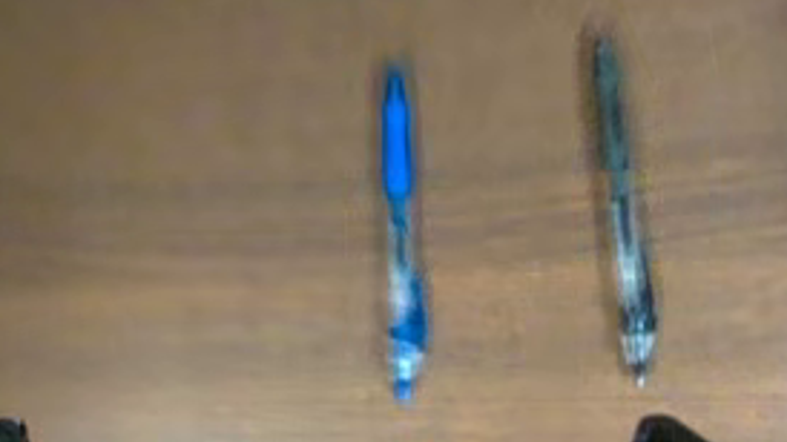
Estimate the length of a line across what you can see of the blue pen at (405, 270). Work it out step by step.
Actual size ~ 14.2 cm
Endpoints: (399, 70), (409, 399)
Size in pixels = sqrt((409 - 399)**2 + (399 - 70)**2) = 329 px
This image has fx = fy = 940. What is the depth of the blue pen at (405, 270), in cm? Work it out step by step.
Depth = focal length * actual size / size in pixels = 940 * 14.2 / 329 = 40.6 cm
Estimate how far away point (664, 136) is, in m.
0.382
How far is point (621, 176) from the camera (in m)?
0.381
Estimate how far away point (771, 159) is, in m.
0.372
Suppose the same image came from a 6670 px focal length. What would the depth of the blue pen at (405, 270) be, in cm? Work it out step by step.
Depth = focal length * actual size / size in pixels = 6670 * 14.2 / 329 = 287.9 cm
